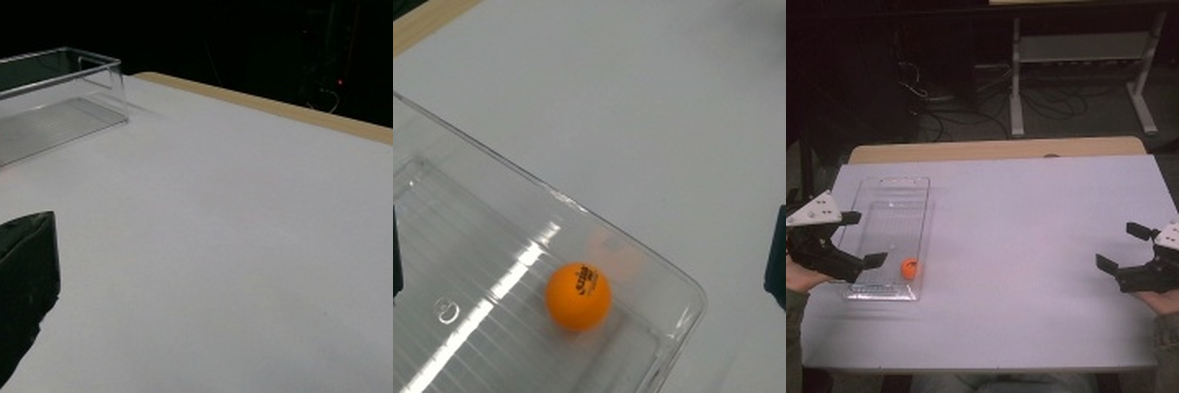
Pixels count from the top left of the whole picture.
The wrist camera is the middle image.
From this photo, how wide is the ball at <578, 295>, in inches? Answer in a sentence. The ball at <578, 295> measures 1.5 inches across.
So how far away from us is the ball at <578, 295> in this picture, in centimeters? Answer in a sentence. The camera sees the ball at <578, 295> at a depth of 21.1 centimeters.
